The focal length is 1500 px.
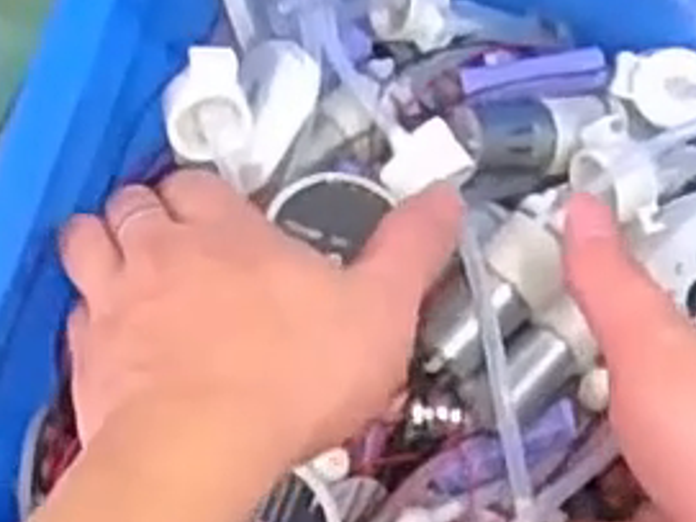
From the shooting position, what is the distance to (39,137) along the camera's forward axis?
0.459m

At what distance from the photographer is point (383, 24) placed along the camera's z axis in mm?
535

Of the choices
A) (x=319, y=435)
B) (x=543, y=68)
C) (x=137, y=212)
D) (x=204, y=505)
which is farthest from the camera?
(x=543, y=68)

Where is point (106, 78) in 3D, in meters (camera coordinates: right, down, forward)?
(-0.077, -0.058, 0.475)

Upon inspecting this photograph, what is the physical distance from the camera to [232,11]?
524mm

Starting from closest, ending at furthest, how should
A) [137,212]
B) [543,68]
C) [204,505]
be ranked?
1. [204,505]
2. [137,212]
3. [543,68]

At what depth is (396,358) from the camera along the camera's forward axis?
403 millimetres

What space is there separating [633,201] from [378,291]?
0.121 meters

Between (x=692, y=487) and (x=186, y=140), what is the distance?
0.666 feet

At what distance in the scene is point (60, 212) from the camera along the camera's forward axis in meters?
0.467

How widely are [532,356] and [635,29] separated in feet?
0.516

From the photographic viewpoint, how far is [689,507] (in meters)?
0.365

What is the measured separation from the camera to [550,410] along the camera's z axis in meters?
0.480

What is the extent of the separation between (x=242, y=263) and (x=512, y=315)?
100 millimetres

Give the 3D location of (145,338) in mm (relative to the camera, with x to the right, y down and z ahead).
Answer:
(-54, 21, 399)

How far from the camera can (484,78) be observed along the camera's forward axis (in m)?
0.524

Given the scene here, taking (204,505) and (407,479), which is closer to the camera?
(204,505)

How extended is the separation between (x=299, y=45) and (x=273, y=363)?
0.509 ft

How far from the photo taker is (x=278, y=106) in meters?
0.486

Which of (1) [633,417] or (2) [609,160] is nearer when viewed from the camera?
(1) [633,417]

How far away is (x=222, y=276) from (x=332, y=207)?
7.3cm

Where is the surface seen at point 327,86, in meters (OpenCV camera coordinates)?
(-0.007, -0.057, 0.496)

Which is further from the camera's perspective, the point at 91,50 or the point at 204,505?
the point at 91,50
